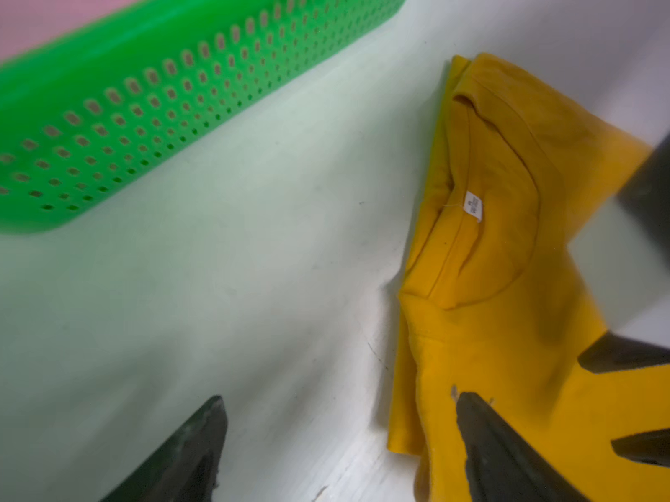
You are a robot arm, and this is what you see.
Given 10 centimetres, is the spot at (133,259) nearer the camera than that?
Nope.
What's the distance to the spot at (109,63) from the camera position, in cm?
9.6 centimetres.
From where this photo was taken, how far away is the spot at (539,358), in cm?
16.6 centimetres.
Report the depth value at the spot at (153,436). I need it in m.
0.139 metres.
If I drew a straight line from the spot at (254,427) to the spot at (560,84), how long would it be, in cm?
33.3 centimetres.
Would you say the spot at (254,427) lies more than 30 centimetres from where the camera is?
Nope.
